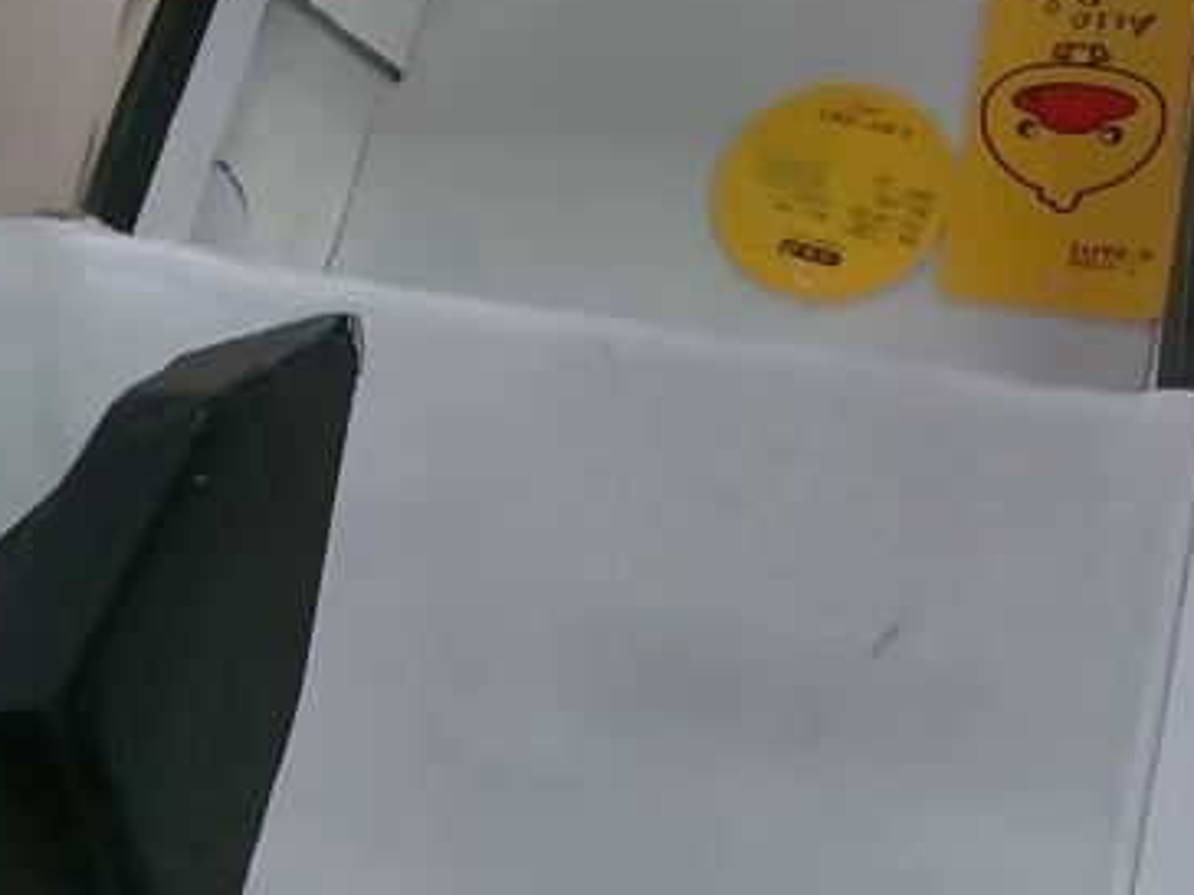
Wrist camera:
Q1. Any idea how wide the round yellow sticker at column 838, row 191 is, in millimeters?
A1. My estimate is 44 mm.

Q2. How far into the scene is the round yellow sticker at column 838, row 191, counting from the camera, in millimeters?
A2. It's 239 mm away.

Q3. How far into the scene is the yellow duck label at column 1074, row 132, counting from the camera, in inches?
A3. It's 9.1 in away.

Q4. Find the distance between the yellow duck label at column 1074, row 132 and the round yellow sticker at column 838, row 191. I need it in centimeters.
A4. Somewhere around 4.3 cm.

